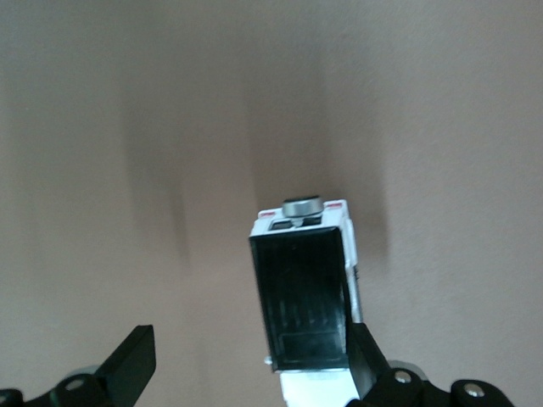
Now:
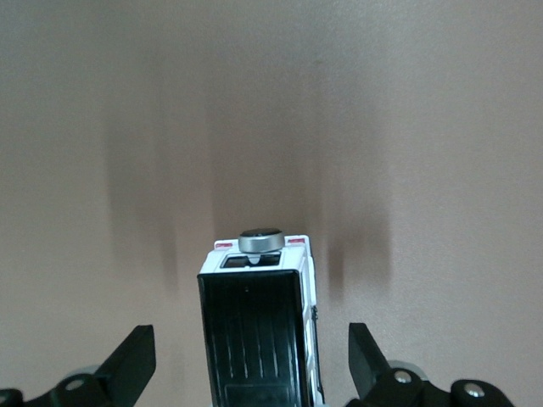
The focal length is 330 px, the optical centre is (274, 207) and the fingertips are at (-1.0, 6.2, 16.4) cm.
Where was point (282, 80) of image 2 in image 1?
[311, 57]
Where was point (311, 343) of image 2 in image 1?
[354, 297]
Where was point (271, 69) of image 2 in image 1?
[299, 48]
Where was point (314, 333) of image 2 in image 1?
[356, 289]
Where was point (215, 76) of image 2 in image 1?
[247, 59]
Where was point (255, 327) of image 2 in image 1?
[303, 281]
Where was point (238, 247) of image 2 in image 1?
[282, 213]
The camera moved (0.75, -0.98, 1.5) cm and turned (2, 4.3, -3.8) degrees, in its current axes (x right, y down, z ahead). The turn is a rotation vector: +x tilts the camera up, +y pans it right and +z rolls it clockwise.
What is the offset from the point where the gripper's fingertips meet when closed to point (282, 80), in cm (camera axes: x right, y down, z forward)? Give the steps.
Same point in image 1: (311, 57)
Lens distortion: small
Without the rotation = (311, 57) rotated by (-2, -4.3, 3.8) degrees = (295, 74)
Shift in x = 295 - 282 = 13 px
Pixels from centre = 295 - 274 = 21 px
Depth = (focal length * move right - pixels from centre * move ahead) / shift = (330 * 0.75 - 21 * 1.5) / 13 = (247.5 - 31.5) / 13 = 216 / 13 = 16.6 cm
Right of the camera = (x - centre x) * depth / focal length = (282 - 274) * 16.6 / 330 = 0.4 cm
Down from the camera = (y - centre y) * depth / focal length = (80 - 207) * 16.6 / 330 = -6.4 cm
From the fingertips = (right, down, depth) - fingertips = (0.4, -6.4, 16.6) - (-1.0, 6.2, 16.4) = (1.4, -12.6, 0.2) cm
Between the fingers? no
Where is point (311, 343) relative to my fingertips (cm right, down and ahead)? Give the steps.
Same point in image 1: (354, 297)
Lens distortion: small
Without the rotation = (354, 297) rotated by (-2, -4.3, 3.8) degrees = (322, 312)
Shift in y = 312 - 343 = -31 px
Pixels from centre = 312 - 207 = 105 px
Depth = (focal length * move down - pixels from centre * move ahead) / shift = (330 * (-0.98) - 105 * 1.5) / (-31) = (-323.4 - 157.5) / (-31) = -480.9 / (-31) = 15.5 cm
Right of the camera = (x - centre x) * depth / focal length = (311 - 274) * 15.5 / 330 = 1.7 cm
Down from the camera = (y - centre y) * depth / focal length = (343 - 207) * 15.5 / 330 = 6.4 cm
From the fingertips = (right, down, depth) - fingertips = (1.7, 6.4, 15.5) - (-1.0, 6.2, 16.4) = (2.7, 0.2, -0.9) cm
Between the fingers? maybe
